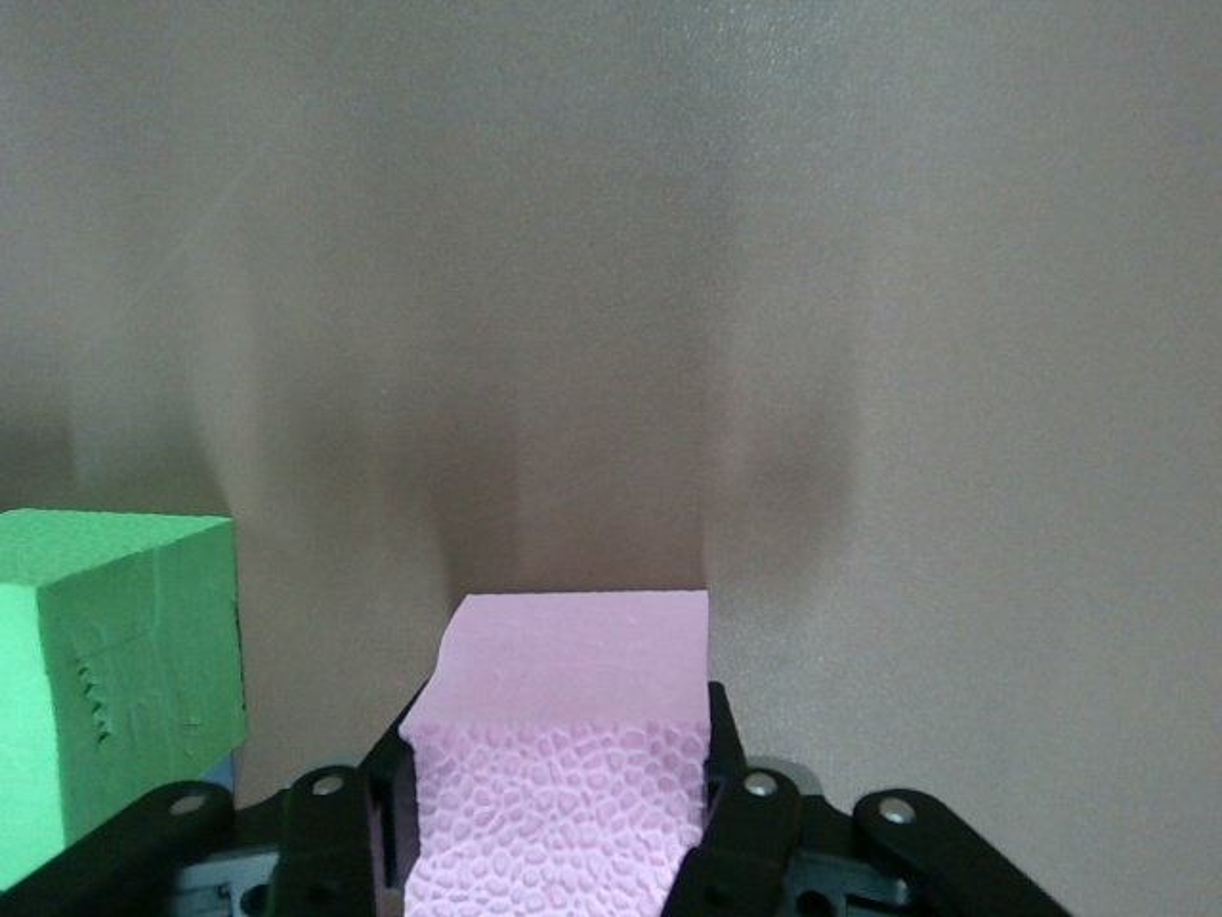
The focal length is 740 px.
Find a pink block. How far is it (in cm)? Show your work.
Pixel: (558, 726)
Edge pixels: (415, 754), (705, 754)
Size in pixels = 705 - 415 = 290 px
True size ≈ 5.1 cm
Distance = focal length × true size / size in pixels = 740 × 5.1 / 290 = 13.0 cm
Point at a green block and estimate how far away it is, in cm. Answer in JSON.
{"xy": [121, 650], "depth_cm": 15.4}
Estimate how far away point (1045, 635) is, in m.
0.18
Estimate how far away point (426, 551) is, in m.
0.19
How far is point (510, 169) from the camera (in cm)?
17.2
